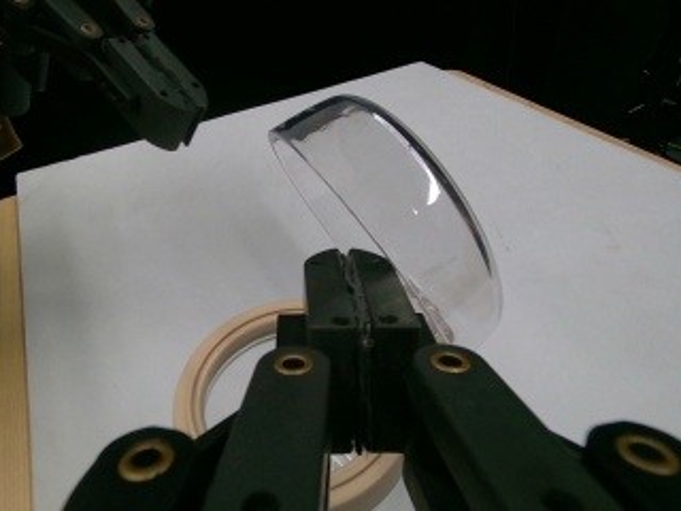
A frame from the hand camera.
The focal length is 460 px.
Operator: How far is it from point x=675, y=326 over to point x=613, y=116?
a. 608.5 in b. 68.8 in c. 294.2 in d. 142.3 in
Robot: b
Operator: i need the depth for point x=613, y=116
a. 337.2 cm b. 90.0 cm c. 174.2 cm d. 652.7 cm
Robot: c
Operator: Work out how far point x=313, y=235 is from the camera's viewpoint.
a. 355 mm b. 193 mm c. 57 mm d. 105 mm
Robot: a
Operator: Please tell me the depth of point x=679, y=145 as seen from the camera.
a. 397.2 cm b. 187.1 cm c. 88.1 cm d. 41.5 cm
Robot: b
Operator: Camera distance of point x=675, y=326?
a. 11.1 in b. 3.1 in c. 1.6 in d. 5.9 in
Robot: a
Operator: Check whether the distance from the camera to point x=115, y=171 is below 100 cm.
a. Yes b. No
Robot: a
